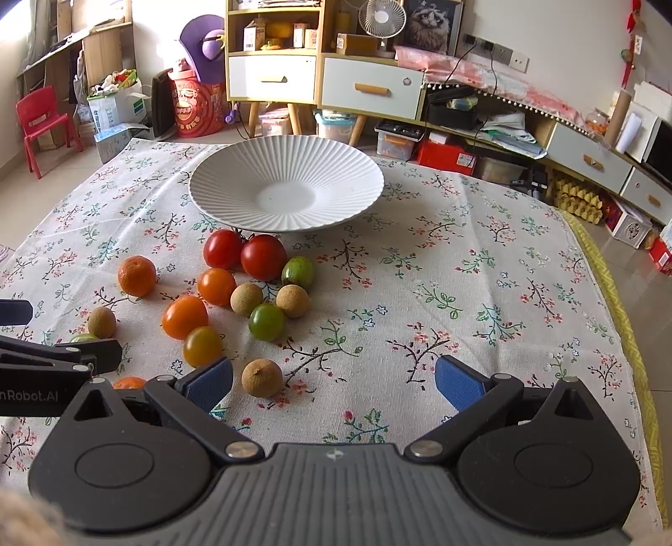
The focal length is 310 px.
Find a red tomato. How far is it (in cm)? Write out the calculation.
Position in the image: (262, 256)
Opposite edges: (242, 247), (283, 266)
Size in the image = √((283 − 242)² + (266 − 247)²) = 45 px
Real size ≈ 3.8 cm
Depth = focal length × real size ÷ size in the image = 310 × 3.8 ÷ 45 = 26.2 cm
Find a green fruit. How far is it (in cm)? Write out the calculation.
Position in the image: (299, 270)
Opposite edges: (283, 268), (314, 275)
Size in the image = √((314 − 283)² + (275 − 268)²) = 32 px
Real size ≈ 2.5 cm
Depth = focal length × real size ÷ size in the image = 310 × 2.5 ÷ 32 = 24.2 cm
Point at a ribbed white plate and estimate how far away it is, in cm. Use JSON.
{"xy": [288, 182], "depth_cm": 35.8}
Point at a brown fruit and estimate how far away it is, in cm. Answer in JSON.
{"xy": [262, 376], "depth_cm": 18.3}
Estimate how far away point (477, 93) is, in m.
0.89
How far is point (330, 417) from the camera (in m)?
0.19
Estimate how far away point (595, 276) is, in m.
0.30
